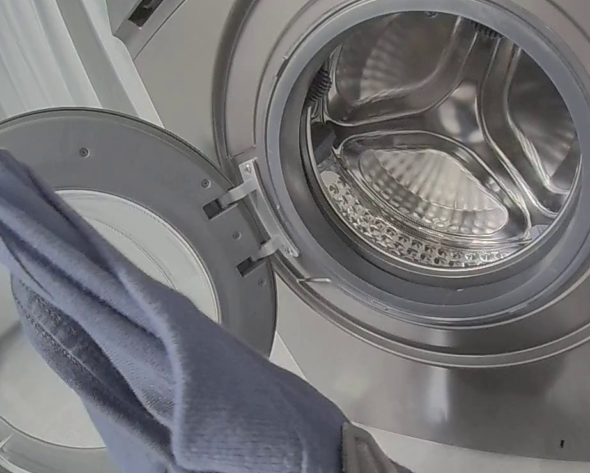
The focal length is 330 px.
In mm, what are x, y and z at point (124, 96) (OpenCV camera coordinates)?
(-712, -577, 1258)

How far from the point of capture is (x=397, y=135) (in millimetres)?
567

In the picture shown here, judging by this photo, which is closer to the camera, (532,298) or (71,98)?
(532,298)

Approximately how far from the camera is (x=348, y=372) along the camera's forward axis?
0.494 metres

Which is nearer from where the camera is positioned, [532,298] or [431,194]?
[532,298]

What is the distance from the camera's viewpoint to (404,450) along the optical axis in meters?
0.501

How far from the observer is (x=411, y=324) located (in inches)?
14.78

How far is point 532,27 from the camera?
0.169 metres

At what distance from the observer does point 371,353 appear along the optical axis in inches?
17.10

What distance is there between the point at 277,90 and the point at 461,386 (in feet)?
1.345

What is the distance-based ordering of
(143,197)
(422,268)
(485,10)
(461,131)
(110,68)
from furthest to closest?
(110,68)
(461,131)
(422,268)
(143,197)
(485,10)

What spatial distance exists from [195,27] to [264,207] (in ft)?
0.717

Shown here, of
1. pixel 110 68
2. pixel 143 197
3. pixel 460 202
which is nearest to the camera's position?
pixel 143 197

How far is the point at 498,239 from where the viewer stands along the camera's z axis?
530 mm

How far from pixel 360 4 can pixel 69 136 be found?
290 millimetres

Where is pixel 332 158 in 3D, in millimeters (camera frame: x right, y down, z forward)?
(74, -157, 657)

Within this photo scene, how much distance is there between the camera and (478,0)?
0.590ft

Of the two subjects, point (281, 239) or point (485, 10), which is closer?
point (485, 10)

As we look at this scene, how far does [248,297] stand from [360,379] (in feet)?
0.776

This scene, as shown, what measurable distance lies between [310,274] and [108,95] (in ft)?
4.178

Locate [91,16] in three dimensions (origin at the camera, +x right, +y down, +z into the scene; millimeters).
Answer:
(-842, -891, 1107)

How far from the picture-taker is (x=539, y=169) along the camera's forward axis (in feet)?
1.453

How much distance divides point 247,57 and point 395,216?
0.402 m
